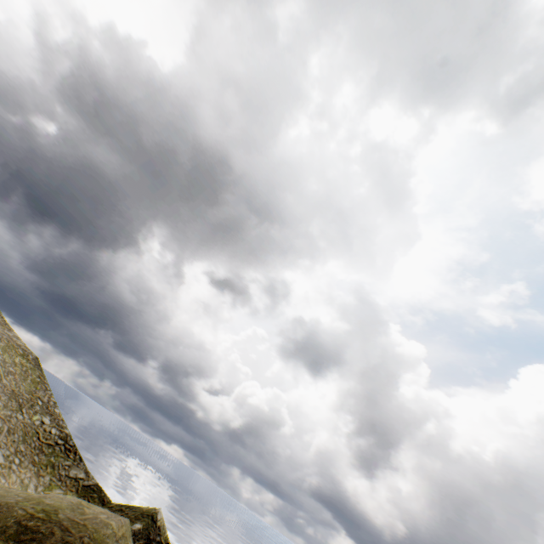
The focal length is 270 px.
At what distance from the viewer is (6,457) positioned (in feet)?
87.8

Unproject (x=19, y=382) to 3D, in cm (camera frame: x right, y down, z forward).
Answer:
(-3252, 1431, 3509)

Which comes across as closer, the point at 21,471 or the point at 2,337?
the point at 21,471

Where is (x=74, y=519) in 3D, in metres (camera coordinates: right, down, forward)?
(-9.81, 12.30, 13.51)

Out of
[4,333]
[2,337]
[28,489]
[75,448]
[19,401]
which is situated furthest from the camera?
[4,333]

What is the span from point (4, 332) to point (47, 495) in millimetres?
39422

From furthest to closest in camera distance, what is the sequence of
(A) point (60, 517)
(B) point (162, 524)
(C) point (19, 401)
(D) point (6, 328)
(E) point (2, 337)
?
(D) point (6, 328), (E) point (2, 337), (C) point (19, 401), (B) point (162, 524), (A) point (60, 517)

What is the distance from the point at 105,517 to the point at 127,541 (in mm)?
1699

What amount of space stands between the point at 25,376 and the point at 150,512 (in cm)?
2494

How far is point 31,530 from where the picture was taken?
1197 centimetres

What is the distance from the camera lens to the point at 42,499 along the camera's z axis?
1439cm

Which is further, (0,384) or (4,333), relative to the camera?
(4,333)

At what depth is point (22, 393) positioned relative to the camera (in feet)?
112

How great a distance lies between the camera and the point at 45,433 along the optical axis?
110ft

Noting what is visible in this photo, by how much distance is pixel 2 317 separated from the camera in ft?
157

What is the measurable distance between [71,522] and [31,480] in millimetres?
22736

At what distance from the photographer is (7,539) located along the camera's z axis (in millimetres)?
11344

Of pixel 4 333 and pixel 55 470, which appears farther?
pixel 4 333

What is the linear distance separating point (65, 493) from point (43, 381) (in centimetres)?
1728

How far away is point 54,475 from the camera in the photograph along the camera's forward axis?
30500mm

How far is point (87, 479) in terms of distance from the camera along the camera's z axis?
32469mm

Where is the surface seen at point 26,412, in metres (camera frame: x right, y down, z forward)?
(-29.70, 17.03, 32.94)

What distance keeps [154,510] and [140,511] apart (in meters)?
1.43
